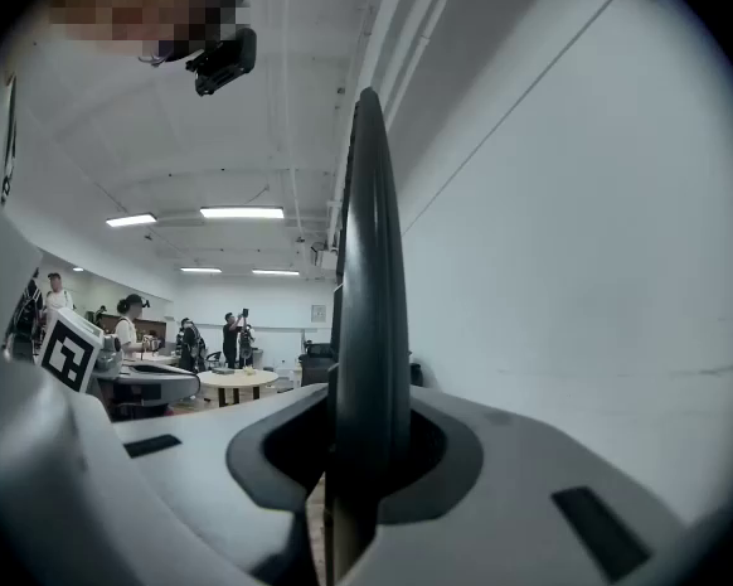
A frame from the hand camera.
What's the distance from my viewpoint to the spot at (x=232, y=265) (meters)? 5.10m
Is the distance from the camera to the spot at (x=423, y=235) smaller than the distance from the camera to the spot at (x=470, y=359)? no
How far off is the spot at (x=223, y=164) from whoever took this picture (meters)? 2.20m
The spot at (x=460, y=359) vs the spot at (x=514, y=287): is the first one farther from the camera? yes
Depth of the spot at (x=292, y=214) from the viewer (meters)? 3.63m
